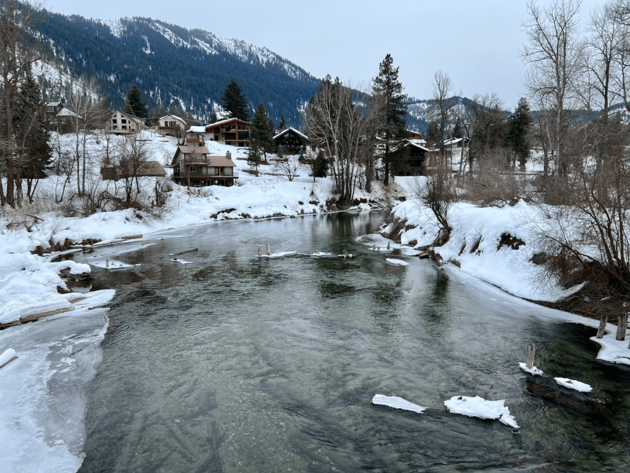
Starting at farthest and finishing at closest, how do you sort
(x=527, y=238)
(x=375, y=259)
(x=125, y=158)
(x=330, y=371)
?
(x=125, y=158), (x=375, y=259), (x=527, y=238), (x=330, y=371)

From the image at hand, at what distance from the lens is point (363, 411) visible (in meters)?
7.36

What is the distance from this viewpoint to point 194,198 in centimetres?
4278

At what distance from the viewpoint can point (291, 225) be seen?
35750 millimetres

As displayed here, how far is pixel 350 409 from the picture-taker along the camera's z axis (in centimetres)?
741

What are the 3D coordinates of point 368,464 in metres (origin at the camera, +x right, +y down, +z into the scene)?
(0.89, 3.77, 6.00)

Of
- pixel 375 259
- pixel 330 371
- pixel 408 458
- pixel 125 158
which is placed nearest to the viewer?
pixel 408 458

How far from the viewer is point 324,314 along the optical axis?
41.5 feet

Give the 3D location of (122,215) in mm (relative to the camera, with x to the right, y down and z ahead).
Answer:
(-16619, -1835, 31266)

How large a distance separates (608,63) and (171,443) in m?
30.8

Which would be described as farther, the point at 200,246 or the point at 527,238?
the point at 200,246

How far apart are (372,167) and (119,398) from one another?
52.2m

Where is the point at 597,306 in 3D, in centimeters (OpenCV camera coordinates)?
(877, 217, 1123)

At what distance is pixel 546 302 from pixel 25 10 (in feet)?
117

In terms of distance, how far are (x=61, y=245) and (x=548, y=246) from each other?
26.6 meters

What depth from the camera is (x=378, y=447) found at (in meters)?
6.39

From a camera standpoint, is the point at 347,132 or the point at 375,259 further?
the point at 347,132

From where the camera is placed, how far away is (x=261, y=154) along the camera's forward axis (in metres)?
67.6

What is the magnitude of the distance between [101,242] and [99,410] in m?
21.1

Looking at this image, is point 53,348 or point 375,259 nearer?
point 53,348

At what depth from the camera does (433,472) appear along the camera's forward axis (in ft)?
18.9

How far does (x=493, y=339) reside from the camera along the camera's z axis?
10586 millimetres

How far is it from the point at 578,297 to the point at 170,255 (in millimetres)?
20042
